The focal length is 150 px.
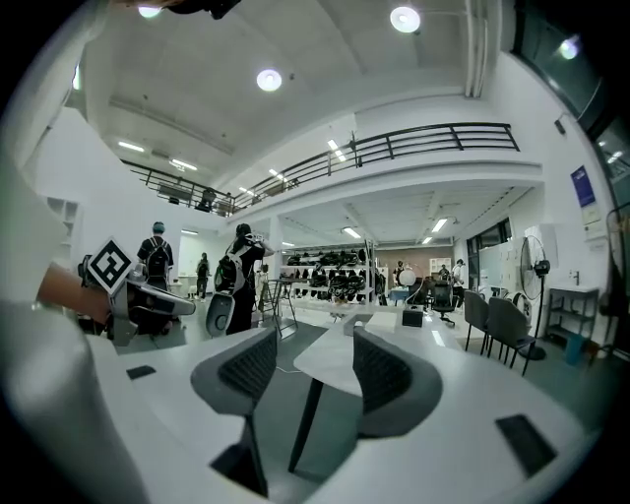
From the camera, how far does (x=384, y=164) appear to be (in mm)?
2017

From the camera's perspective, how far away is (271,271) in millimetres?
3165

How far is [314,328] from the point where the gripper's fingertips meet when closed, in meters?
2.762

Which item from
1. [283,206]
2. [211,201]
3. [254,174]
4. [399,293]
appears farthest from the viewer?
[254,174]

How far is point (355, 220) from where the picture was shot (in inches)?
143.41

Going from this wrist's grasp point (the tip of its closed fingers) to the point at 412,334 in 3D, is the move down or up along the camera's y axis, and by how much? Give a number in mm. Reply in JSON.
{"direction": "down", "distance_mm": 357}

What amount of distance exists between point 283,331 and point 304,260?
140.4cm

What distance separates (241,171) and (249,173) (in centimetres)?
43.4

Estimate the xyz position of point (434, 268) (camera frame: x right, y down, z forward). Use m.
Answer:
(4.211, 0.439, 4.372)

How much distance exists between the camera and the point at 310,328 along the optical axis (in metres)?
2.558

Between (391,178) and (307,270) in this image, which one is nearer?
(391,178)

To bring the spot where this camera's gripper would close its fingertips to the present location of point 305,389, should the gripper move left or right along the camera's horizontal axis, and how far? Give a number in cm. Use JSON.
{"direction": "left", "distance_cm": 6.7}

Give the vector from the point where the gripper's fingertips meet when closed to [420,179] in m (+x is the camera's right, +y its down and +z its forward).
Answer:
(1.596, -1.186, 1.692)

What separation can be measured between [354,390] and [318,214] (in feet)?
12.517

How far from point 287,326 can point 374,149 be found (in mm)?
3778

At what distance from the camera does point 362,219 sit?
398.8 cm

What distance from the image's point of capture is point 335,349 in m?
0.571

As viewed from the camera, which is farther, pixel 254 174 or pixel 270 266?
pixel 254 174

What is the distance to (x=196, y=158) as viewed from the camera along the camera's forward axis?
4.530 meters

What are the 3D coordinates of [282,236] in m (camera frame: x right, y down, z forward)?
(-0.741, -0.439, 3.391)

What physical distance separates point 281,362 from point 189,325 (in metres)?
1.889

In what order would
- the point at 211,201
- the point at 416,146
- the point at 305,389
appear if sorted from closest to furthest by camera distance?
the point at 305,389 → the point at 416,146 → the point at 211,201

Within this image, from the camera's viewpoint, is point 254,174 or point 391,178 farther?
point 254,174

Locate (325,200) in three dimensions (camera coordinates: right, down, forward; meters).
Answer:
(0.208, -1.020, 2.641)

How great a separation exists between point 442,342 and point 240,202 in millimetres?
5870

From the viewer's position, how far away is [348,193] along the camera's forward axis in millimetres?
2406

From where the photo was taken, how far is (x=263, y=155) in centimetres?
437.1
